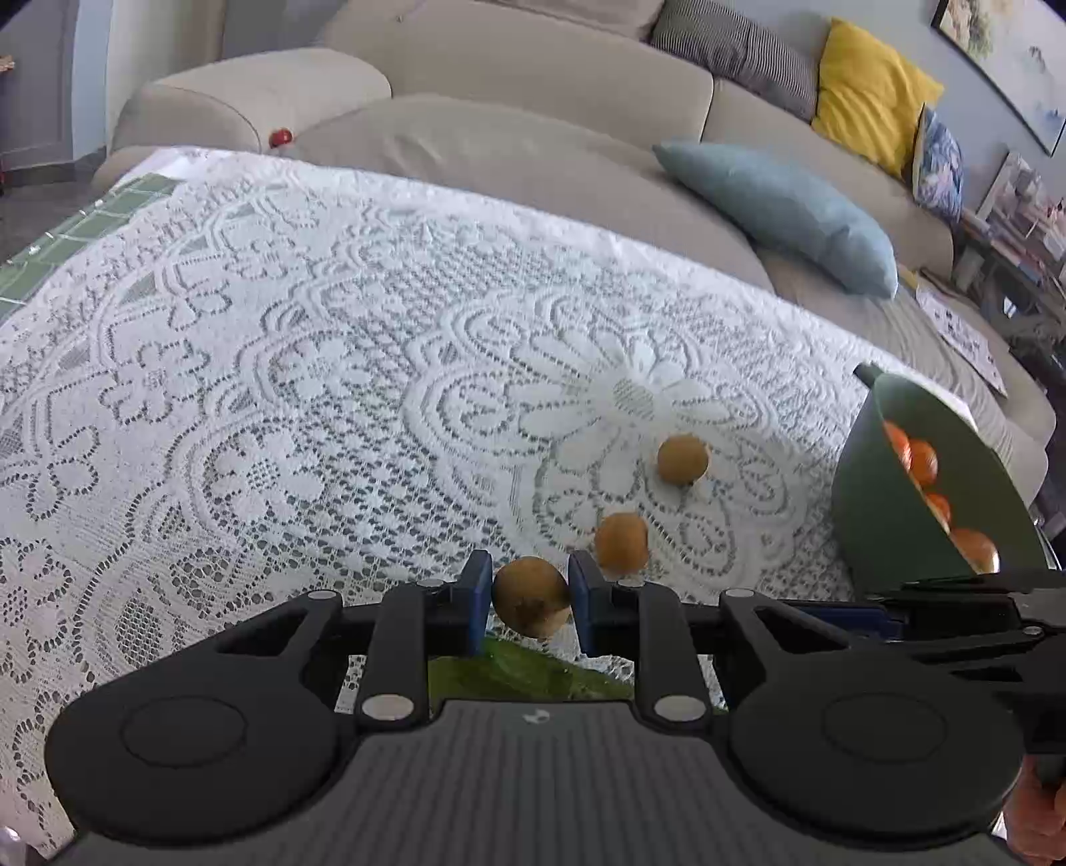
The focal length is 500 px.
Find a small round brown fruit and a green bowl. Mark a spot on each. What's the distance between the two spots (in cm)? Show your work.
Small round brown fruit: pixel (623, 533), depth ~ 19.9 cm
Green bowl: pixel (893, 542), depth ~ 19.7 cm
Difference in the image plane ~ 14.3 cm
Depth difference = 19.9 - 19.7 = 0.2 cm
Total distance = sqrt(difference in the image plane**2 + depth difference**2) = sqrt(14.3**2 + 0.2**2) = 14.3 cm
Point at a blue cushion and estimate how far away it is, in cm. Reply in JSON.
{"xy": [783, 206], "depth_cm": 63.0}
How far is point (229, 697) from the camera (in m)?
0.053
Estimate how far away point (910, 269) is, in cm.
114.2
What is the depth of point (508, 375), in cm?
27.9
